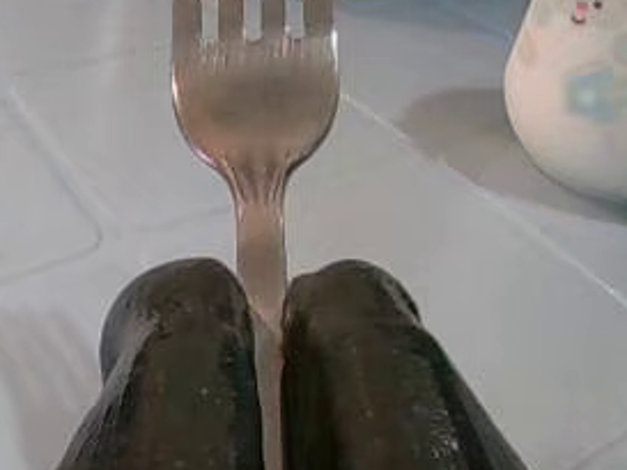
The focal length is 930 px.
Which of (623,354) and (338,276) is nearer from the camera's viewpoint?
(338,276)

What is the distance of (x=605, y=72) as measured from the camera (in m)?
0.254

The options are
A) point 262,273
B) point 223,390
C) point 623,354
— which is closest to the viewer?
point 223,390

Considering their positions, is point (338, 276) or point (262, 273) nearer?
point (338, 276)

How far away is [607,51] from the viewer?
0.251m

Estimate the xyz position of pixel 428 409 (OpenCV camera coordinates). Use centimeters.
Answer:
(0.8, 1.3, 7.0)

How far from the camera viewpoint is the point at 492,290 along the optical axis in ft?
0.772

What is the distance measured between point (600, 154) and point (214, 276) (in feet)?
0.643

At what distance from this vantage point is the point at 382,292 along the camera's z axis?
0.088 meters

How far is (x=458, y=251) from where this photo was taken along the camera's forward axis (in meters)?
0.249

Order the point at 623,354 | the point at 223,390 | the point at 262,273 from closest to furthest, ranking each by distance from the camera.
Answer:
the point at 223,390 < the point at 262,273 < the point at 623,354

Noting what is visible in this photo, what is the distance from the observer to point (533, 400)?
202 mm

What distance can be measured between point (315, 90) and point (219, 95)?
14 mm

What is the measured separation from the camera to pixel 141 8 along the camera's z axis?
1.238 feet

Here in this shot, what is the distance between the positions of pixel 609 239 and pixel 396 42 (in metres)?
0.147

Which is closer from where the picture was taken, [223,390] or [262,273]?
[223,390]

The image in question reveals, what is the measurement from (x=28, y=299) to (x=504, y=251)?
0.124m

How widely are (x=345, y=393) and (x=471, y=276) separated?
171mm

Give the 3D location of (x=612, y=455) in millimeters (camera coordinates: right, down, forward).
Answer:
(57, 43, 191)

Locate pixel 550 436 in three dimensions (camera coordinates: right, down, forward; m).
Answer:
(0.046, 0.040, 0.193)

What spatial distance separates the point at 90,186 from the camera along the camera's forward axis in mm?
246

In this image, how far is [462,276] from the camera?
23.8 centimetres
